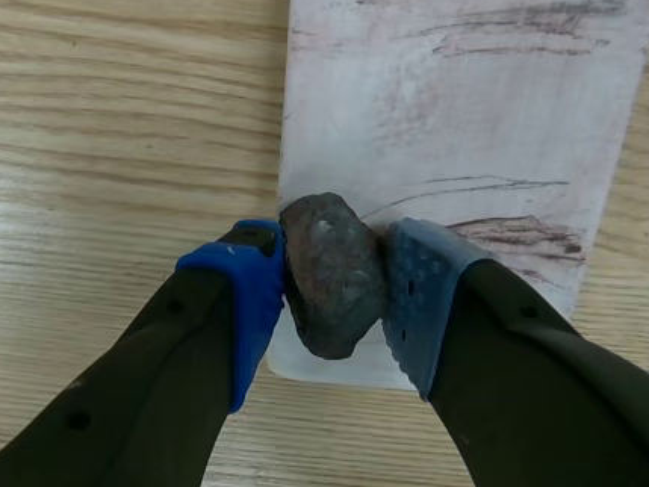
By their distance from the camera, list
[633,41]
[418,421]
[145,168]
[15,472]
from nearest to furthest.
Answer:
[15,472] → [633,41] → [145,168] → [418,421]

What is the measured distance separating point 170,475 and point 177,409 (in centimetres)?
1.1

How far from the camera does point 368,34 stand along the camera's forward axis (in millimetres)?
96

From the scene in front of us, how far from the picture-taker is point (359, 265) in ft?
0.387

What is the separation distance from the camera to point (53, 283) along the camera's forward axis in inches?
5.07

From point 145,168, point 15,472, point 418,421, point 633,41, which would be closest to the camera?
point 15,472

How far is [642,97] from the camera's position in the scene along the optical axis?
116 millimetres

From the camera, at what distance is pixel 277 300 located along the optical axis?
0.410ft

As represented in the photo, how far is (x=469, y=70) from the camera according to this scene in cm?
9.9

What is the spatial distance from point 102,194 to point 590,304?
0.107 metres

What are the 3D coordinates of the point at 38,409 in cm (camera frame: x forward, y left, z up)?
(14.2, 7.1, -4.1)

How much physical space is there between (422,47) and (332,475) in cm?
10.7

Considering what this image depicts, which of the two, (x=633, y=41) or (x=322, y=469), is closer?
(x=633, y=41)

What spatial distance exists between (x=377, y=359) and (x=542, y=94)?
5.8 cm

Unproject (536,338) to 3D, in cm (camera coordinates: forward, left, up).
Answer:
(9.1, -3.1, -1.4)

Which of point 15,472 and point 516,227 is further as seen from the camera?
point 516,227

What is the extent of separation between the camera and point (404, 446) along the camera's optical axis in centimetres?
14.9

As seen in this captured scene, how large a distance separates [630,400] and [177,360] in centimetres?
6.1

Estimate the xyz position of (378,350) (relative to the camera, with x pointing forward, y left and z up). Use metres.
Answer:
(0.120, -0.011, -0.021)

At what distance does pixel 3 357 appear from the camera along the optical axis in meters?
0.136

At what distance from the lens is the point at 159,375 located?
0.081m

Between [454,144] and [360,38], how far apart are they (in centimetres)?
2.4
